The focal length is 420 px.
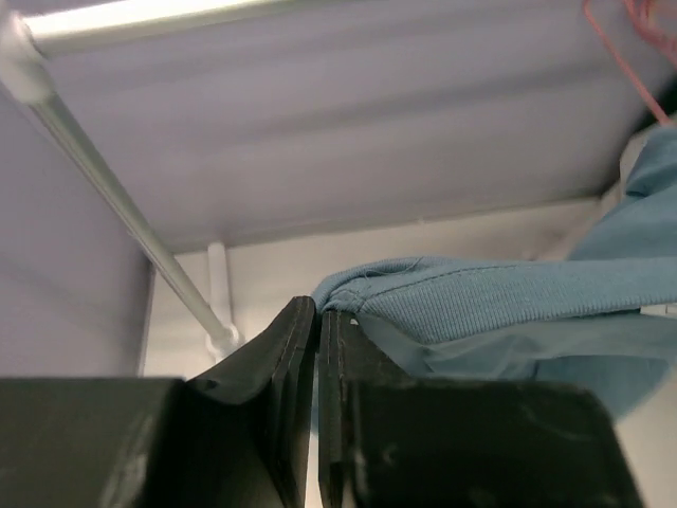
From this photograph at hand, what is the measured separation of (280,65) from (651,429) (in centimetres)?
68.9

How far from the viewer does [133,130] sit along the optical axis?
58.2 centimetres

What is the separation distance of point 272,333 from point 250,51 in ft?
1.612

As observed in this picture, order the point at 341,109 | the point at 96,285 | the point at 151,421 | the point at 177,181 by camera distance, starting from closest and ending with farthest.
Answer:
1. the point at 151,421
2. the point at 341,109
3. the point at 96,285
4. the point at 177,181

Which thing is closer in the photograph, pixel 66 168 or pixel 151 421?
pixel 151 421

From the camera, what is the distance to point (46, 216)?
0.538 metres

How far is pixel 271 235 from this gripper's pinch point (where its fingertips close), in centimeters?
65.5

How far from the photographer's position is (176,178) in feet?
2.193

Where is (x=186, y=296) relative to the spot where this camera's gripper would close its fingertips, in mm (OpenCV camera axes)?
(-172, 27, 346)

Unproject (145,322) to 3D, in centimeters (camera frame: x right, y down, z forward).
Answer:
(-33.5, 10.9, 72.9)

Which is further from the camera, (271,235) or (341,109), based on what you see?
(271,235)

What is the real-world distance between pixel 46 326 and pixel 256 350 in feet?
1.787

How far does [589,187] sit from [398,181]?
37.2 cm

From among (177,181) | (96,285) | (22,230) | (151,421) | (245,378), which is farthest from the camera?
(177,181)

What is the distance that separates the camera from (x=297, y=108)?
58.1 cm

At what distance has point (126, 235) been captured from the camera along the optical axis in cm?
74.3

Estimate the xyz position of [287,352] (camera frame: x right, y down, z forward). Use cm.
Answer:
(-1.1, 2.1, 9.6)

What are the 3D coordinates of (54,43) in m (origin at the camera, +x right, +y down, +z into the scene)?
(-0.153, -0.118, 0.223)

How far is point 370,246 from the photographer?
29.74 inches

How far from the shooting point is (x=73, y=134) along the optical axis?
0.270m

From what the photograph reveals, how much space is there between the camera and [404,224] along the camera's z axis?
77.4 centimetres

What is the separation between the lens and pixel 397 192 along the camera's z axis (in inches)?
29.43

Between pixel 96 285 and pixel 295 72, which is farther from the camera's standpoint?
pixel 96 285

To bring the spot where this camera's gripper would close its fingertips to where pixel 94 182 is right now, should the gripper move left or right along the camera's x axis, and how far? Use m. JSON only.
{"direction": "left", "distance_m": 0.175}

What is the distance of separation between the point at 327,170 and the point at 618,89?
45.0cm

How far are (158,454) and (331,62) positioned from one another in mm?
559

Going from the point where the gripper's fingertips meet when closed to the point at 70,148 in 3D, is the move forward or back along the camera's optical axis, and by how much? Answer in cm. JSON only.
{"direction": "forward", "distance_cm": 12.6}
